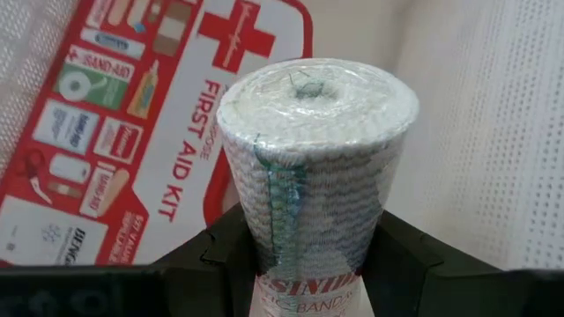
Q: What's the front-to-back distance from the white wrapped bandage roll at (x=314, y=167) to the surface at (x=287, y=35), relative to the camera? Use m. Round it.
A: 0.15 meters
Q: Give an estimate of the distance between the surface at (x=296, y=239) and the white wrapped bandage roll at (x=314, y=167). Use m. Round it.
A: 0.02 meters
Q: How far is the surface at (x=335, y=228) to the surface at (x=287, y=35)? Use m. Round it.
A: 0.17 meters
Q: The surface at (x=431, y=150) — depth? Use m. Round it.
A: 0.19 meters
